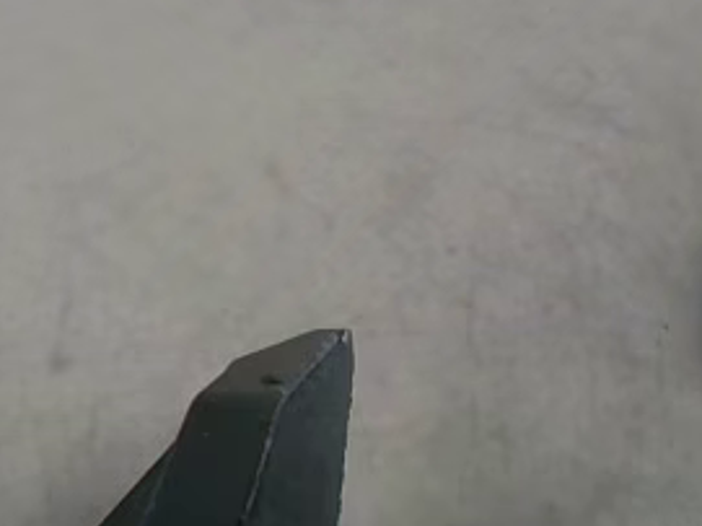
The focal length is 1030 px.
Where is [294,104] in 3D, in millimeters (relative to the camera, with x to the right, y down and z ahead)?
(-9, -27, 180)

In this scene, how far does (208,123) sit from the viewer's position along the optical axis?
173 mm

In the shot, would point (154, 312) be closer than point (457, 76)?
Yes

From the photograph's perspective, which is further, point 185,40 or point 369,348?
point 185,40

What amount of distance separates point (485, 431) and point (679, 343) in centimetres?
3.7

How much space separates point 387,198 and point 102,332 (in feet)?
0.167

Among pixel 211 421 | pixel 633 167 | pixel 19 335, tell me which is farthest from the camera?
pixel 633 167

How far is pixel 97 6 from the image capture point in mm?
193

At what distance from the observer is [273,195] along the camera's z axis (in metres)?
0.163

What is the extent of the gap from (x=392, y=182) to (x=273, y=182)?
0.064 ft

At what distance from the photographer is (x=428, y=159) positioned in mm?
175

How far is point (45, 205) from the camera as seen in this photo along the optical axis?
0.155 metres

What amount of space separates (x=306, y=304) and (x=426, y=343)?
0.018m

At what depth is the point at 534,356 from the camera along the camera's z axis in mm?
146

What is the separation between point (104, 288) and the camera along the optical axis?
0.476 feet

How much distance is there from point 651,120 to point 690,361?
62 mm

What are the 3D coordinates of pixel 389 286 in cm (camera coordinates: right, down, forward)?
(0.6, 0.3, 15.2)

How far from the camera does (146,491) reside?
7.6 centimetres

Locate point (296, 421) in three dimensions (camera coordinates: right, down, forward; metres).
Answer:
(-0.005, 0.015, 0.096)

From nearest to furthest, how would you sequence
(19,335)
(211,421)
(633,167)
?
(211,421) → (19,335) → (633,167)

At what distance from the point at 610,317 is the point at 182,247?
6.4cm

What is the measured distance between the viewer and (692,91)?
0.203 m

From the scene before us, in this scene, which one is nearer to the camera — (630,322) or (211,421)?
(211,421)
